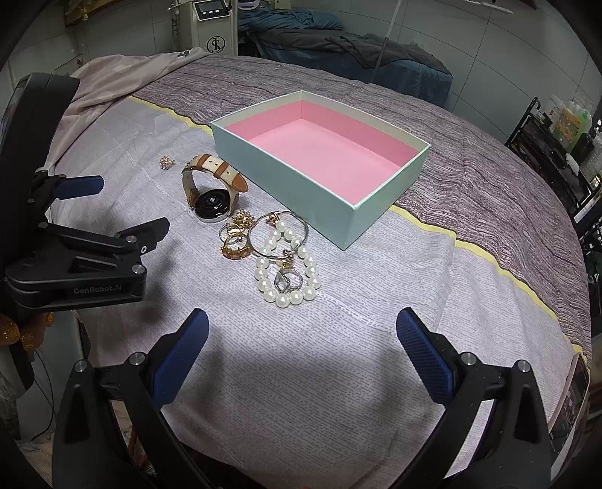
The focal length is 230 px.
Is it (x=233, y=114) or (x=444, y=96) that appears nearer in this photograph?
(x=233, y=114)

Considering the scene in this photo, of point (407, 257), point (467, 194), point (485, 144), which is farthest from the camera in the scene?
point (485, 144)

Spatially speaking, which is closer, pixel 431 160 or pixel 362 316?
pixel 362 316

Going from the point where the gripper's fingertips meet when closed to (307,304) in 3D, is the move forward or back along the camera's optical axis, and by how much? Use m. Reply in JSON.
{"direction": "forward", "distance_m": 0.030}

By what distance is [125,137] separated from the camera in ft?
0.94

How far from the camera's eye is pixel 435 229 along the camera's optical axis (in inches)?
7.94

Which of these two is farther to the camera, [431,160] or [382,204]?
[431,160]

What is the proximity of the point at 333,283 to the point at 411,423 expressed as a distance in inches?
4.77

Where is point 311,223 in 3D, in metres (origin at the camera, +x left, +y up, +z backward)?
(-0.009, 0.016, -0.198)

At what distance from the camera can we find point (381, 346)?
138 mm

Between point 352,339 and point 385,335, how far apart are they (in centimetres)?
2.3

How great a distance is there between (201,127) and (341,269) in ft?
1.00

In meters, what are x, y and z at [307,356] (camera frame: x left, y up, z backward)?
(-0.005, -0.074, -0.138)

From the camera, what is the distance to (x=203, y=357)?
0.13 metres

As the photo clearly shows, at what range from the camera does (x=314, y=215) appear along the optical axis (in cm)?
18.7

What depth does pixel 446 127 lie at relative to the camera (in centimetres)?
34.2

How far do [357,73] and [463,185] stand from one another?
2.836ft

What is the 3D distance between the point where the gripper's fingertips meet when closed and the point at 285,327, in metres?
0.03

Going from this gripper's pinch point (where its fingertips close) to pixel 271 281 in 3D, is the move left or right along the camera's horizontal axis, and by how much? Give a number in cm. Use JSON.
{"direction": "left", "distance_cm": 2.3}

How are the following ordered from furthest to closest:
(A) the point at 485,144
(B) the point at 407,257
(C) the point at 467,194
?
(A) the point at 485,144 → (C) the point at 467,194 → (B) the point at 407,257

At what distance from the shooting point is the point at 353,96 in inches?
15.34

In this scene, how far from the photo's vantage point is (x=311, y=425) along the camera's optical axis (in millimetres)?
111

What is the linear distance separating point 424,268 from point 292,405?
14.5cm

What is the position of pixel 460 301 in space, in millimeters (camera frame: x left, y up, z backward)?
(-133, -48, -154)

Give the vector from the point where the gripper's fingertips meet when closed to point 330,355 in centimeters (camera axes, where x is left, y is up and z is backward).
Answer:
(-1.9, -3.7, -0.9)

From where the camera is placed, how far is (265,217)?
0.21m

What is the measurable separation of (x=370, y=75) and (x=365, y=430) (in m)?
1.09
